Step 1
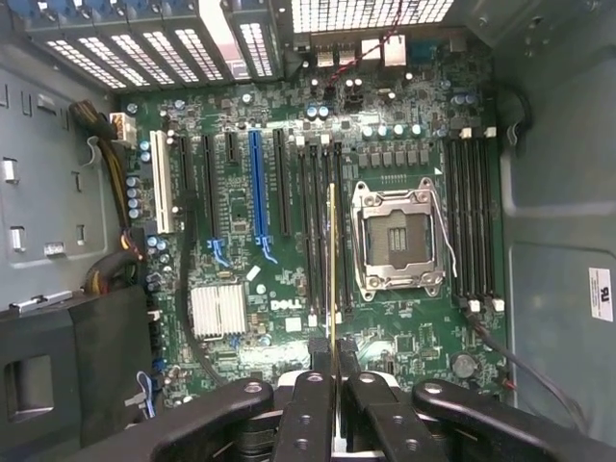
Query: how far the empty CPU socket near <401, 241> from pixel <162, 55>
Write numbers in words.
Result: Two hundred thirty-four millimetres.
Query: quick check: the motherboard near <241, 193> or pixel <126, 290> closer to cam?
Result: Pixel <126, 290>.
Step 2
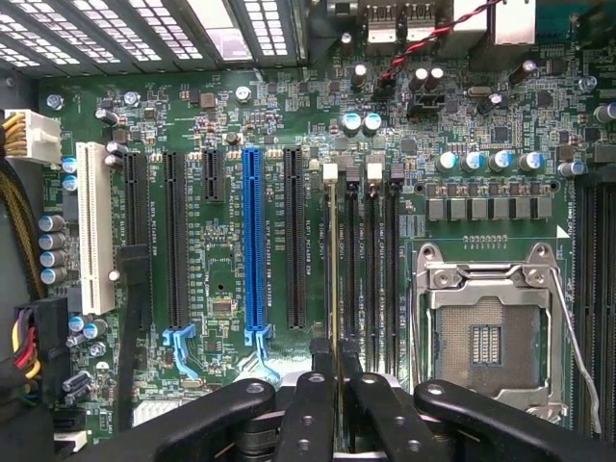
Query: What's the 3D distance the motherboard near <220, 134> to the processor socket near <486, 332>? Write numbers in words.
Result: One hundred sixty-nine millimetres.
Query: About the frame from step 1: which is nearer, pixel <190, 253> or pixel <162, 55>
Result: Pixel <162, 55>.
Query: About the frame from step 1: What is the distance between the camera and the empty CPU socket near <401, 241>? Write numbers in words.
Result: Three hundred twenty-seven millimetres.
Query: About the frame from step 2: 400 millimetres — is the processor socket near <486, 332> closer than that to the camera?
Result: Yes.
